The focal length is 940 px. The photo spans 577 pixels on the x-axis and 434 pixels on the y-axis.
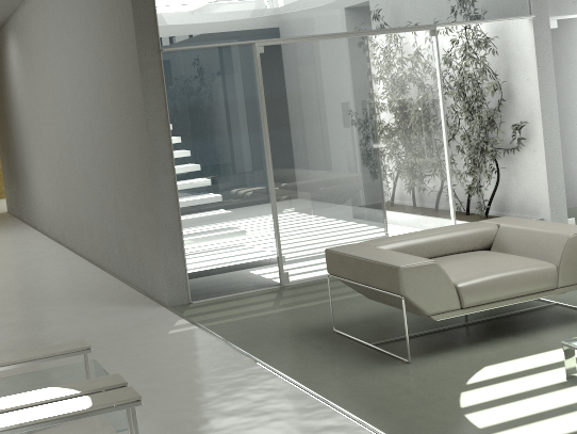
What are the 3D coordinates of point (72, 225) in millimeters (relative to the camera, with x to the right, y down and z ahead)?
(-2664, 105, 11572)

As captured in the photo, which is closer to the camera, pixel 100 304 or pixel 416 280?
pixel 416 280

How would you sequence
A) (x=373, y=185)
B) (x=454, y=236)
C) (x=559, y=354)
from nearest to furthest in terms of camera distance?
(x=559, y=354) → (x=454, y=236) → (x=373, y=185)

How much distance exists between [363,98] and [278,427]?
4.24m

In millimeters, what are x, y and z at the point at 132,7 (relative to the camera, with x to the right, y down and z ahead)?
(-1264, -1691, 7530)

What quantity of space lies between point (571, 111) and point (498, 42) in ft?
3.27

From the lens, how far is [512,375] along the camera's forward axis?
5.18 m

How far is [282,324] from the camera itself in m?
6.84

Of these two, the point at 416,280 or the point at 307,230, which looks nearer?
the point at 416,280

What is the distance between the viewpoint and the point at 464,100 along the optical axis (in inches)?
398

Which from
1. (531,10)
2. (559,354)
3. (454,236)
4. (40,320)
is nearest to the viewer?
(559,354)

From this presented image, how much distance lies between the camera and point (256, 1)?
313 inches

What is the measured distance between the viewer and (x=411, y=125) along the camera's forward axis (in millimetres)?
8583

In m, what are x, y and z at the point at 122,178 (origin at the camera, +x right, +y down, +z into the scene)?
(-1.54, -0.36, 8.70)

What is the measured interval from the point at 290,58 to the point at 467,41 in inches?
94.7

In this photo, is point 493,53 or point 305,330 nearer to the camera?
point 305,330

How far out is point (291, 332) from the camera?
6.60 meters

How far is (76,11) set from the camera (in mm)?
9580

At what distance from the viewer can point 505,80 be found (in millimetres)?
9610

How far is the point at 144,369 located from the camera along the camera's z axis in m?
6.04

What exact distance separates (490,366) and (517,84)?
4723 millimetres

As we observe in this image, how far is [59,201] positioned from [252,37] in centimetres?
528

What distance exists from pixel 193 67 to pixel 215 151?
2.39 ft
